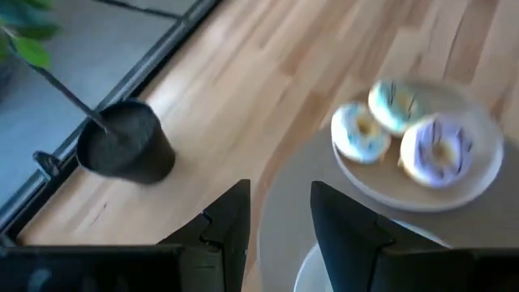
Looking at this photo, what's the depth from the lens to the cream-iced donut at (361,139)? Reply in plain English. That's 33.5 cm.
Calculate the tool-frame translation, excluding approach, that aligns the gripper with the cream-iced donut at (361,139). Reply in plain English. You'd move 11.7 cm right and 4.8 cm down.
